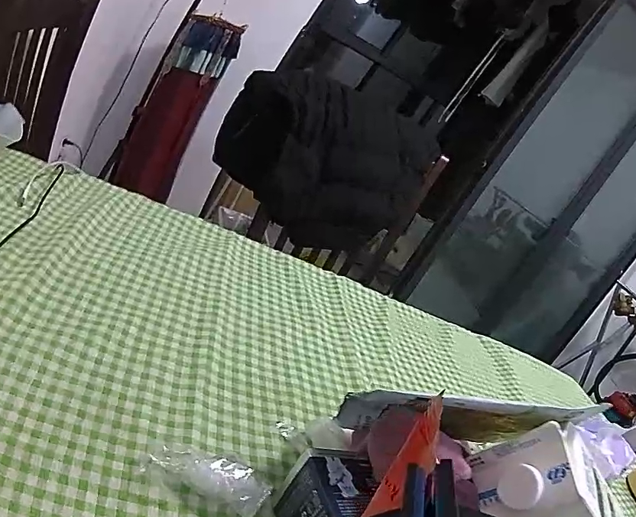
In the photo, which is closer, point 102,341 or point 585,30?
point 102,341

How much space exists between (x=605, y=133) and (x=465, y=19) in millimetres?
1284

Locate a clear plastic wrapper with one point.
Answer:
(210, 477)

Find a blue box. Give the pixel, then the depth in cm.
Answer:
(317, 512), 24.6 cm

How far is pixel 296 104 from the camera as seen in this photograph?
1009 mm

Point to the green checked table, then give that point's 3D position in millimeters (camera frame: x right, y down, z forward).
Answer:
(88, 381), at (-174, 78, 311)

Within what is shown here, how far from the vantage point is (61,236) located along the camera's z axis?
1.470 ft

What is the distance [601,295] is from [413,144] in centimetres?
209.8

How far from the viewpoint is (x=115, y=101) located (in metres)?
1.55

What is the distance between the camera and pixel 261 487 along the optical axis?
27.1 centimetres

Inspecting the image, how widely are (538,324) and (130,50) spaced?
8.567ft

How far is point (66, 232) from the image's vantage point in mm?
458

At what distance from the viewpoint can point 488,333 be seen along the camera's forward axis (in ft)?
8.59

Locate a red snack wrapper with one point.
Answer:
[401, 458]

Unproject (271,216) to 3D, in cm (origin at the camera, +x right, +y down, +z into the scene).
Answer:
(-10.9, -9.8, 109.7)

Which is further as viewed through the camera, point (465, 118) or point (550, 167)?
point (465, 118)

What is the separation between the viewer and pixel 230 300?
512 millimetres

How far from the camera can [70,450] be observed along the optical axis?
0.25 metres

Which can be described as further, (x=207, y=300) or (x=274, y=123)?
(x=274, y=123)

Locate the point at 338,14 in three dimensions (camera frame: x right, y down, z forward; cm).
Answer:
(4.9, -181.7, 316.4)

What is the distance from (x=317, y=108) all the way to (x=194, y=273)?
635 millimetres
